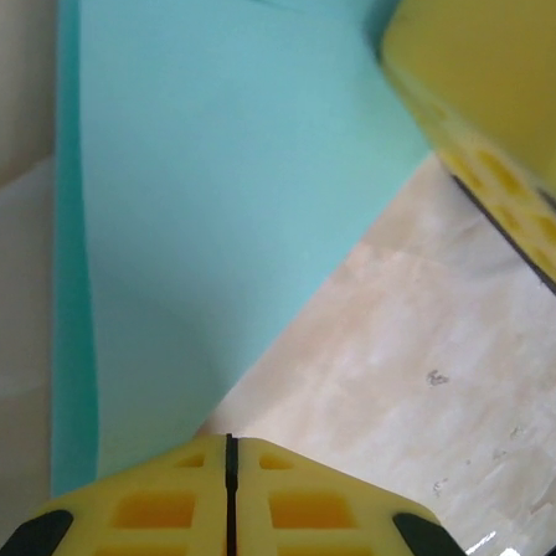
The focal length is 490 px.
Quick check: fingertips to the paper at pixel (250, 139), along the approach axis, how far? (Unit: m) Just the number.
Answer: 0.009
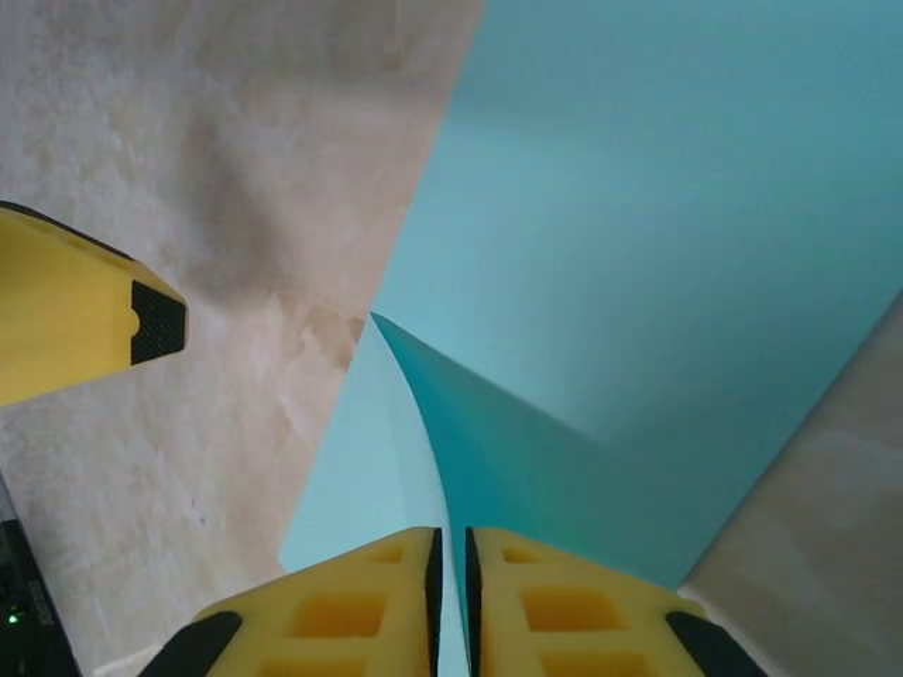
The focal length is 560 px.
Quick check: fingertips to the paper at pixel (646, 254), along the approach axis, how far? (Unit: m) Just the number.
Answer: 0.027
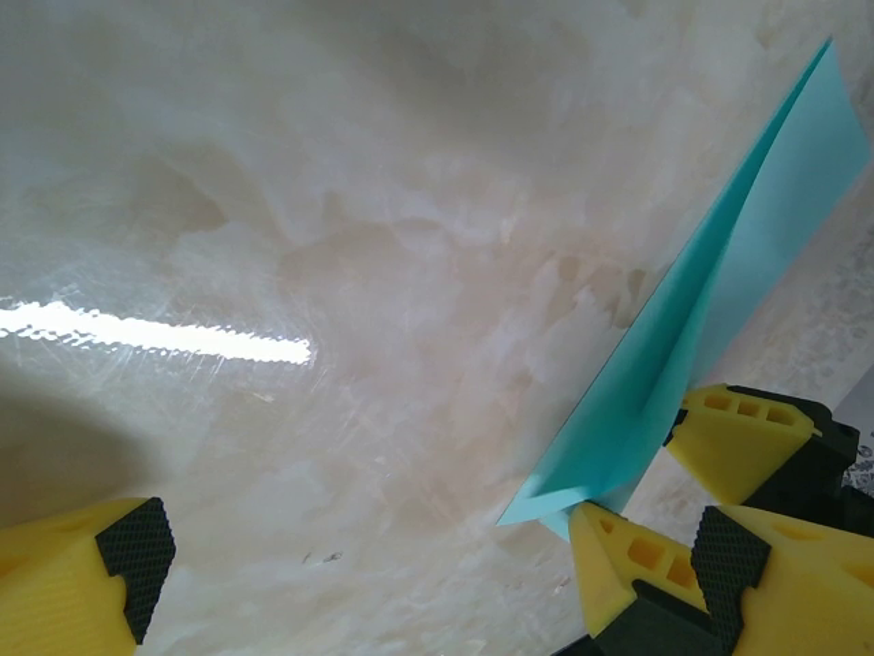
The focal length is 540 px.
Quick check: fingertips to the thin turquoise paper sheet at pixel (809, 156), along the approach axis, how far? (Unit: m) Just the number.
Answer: 0.130
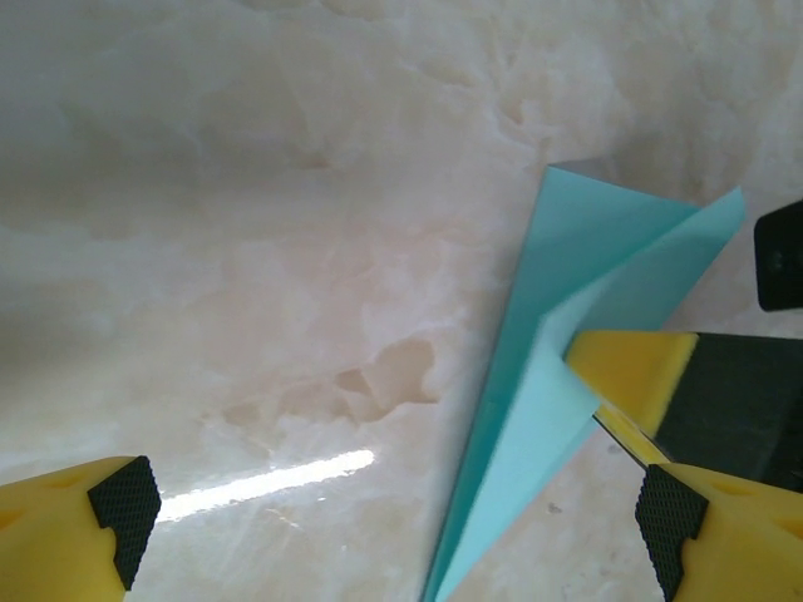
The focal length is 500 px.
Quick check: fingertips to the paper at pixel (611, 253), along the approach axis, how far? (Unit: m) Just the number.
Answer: 0.145
